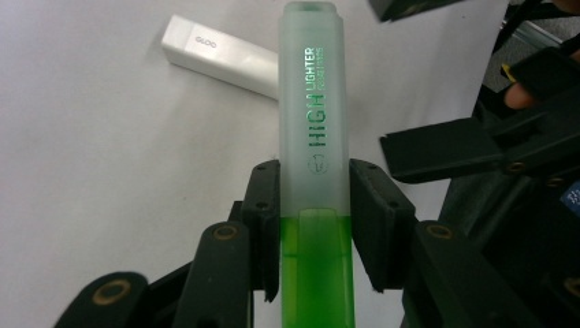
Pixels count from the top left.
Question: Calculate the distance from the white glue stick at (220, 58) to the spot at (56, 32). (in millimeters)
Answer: 90 mm

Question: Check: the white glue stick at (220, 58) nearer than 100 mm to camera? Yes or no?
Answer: No

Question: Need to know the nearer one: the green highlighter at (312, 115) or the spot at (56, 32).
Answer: The green highlighter at (312, 115)

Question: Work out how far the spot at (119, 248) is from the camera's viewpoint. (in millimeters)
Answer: 148 mm

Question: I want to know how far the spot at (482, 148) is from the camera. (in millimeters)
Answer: 112 mm

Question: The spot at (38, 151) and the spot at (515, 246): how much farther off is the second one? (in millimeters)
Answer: 121 mm

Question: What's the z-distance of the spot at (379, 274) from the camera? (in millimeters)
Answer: 74 mm

